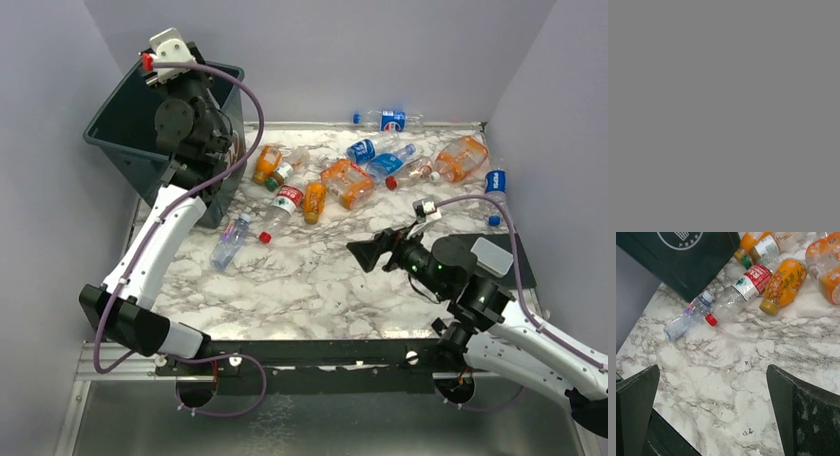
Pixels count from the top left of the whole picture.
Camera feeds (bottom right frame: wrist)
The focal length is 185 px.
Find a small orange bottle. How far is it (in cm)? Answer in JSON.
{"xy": [783, 285], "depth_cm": 37.3}
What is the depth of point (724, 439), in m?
0.357
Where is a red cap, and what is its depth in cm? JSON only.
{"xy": [711, 319], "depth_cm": 45.4}
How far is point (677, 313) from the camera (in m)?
0.602
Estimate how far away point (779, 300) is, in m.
0.381
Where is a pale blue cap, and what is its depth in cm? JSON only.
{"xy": [707, 296], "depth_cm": 50.1}
